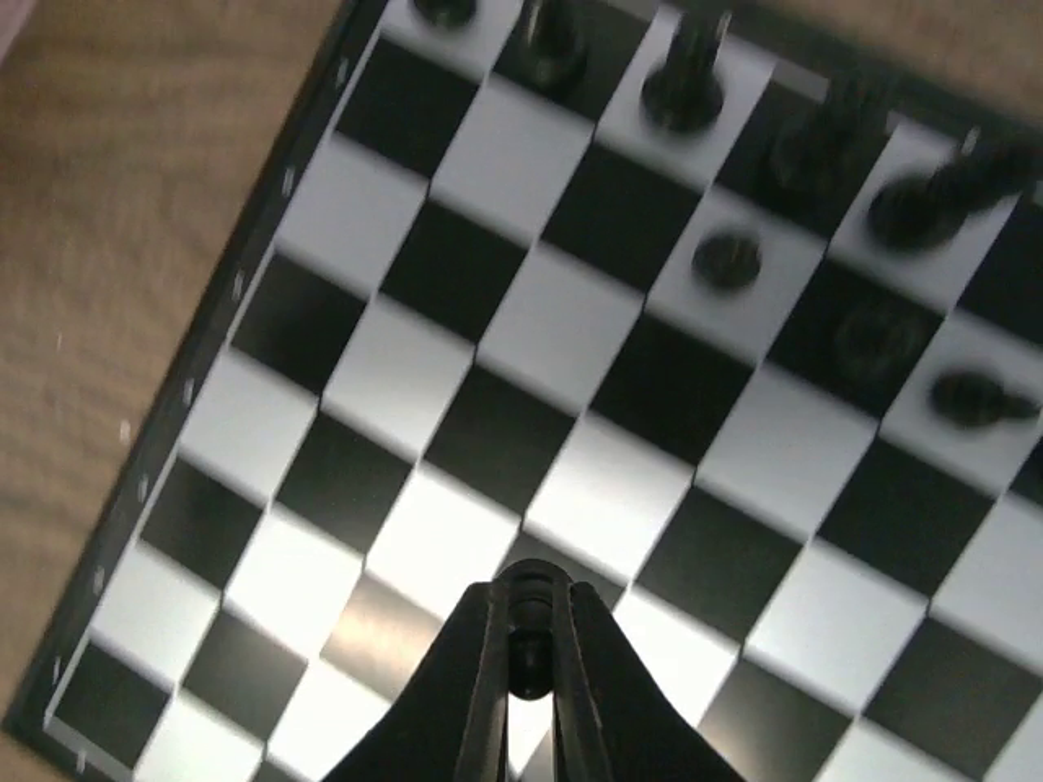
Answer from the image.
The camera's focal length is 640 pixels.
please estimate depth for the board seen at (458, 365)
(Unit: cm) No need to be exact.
17
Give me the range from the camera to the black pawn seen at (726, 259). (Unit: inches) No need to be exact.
6
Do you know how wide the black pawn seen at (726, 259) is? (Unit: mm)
16
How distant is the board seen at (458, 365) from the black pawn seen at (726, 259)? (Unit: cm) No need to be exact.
7
